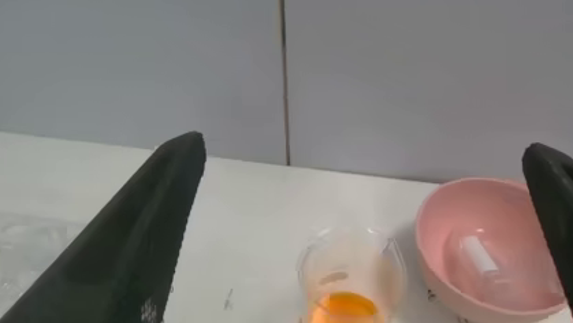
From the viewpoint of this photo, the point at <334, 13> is 41 cm away.
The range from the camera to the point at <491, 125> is 46 cm.
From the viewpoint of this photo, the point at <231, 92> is 50 cm away.
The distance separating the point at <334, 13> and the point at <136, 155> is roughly 32 cm.
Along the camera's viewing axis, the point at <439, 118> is 47 cm out.
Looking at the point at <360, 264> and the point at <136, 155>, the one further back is the point at <136, 155>.
